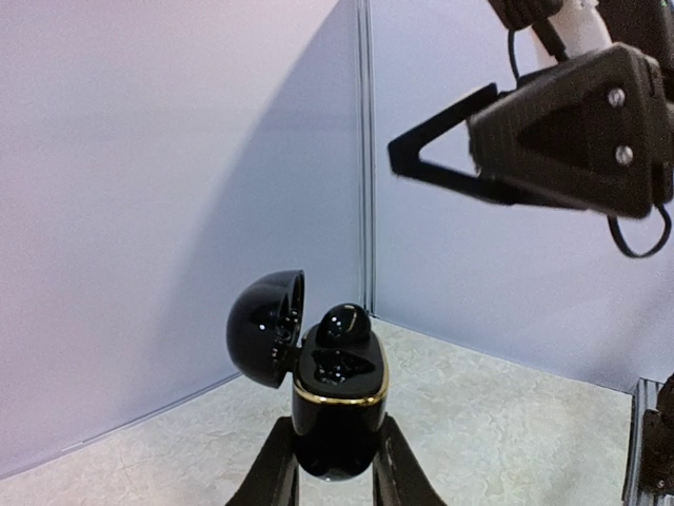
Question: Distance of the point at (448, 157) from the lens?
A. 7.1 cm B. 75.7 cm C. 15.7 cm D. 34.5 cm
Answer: B. 75.7 cm

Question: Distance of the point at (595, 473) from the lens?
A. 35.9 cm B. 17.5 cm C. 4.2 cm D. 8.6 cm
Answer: A. 35.9 cm

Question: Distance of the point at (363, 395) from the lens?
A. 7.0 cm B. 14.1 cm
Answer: A. 7.0 cm

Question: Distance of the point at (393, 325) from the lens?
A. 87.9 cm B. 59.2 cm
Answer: A. 87.9 cm

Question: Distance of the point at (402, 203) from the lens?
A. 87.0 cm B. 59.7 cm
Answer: A. 87.0 cm

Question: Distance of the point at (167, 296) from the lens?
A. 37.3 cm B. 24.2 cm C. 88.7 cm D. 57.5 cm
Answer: D. 57.5 cm

